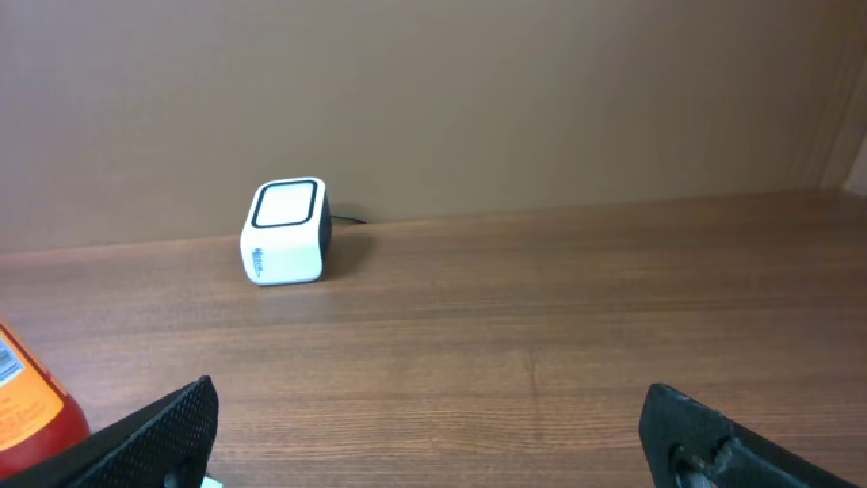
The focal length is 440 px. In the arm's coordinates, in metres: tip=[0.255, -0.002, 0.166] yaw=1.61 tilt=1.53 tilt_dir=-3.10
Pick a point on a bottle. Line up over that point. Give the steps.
Bottle: pixel (44, 422)
Where the gripper would land: below the picture
Gap right in the picture ~ -0.252 m
Gap up in the picture ~ 0.121 m
Picture right, in the arm's axes = (cos(yaw), sin(yaw)) = (cos(1.61), sin(1.61)) = (-0.039, 0.999)
Picture up, in the arm's axes = (-sin(yaw), cos(yaw)) = (-0.999, -0.039)
Move = gap right * picture right + gap up * picture up = -0.252 * (-0.039, 0.999) + 0.121 * (-0.999, -0.039) = (-0.111, -0.256) m
New position = tip + move = (0.255, -0.002) + (-0.111, -0.256) = (0.144, -0.258) m
Length of the move = sqrt((-0.111)**2 + (-0.256)**2) = 0.279 m
Already lined up (within 0.02 m)? 0.279 >= 0.02, so no
